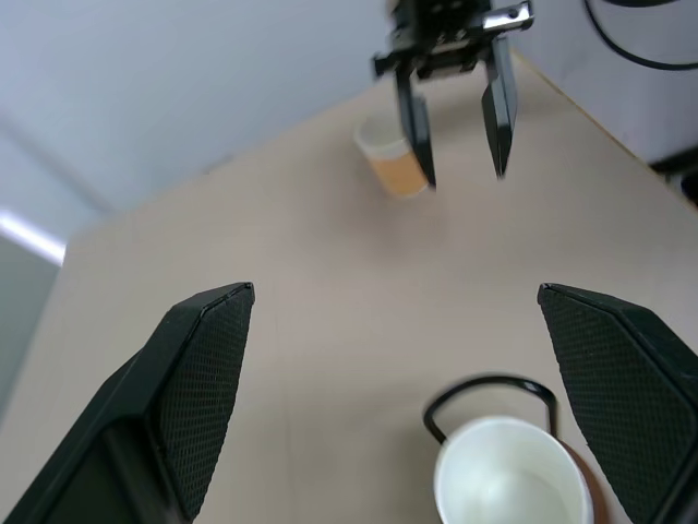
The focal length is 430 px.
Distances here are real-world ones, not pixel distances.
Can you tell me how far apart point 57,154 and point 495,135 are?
83.9 centimetres

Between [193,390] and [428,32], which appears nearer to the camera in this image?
[193,390]

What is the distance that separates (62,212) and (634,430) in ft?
3.349

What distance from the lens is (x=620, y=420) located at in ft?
0.240

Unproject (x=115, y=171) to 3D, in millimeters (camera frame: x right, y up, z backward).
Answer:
(-456, 179, -830)

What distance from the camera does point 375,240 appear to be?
43.2 cm

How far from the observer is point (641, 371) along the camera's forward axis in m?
0.067

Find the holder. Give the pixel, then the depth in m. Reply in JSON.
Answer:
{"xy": [503, 483], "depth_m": 0.252}

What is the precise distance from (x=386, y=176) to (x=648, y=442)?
1.258 ft

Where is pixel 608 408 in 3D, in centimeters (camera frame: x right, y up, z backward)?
(4.7, -2.6, -7.6)

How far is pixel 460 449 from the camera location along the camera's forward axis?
22.3 cm

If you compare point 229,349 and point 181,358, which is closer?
point 181,358

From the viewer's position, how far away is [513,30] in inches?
9.26

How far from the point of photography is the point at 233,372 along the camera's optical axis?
90 mm

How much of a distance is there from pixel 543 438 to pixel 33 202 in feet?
3.218

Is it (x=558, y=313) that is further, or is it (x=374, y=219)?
(x=374, y=219)

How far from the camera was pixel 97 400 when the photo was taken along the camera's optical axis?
0.061 m

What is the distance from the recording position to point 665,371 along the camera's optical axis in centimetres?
6.3
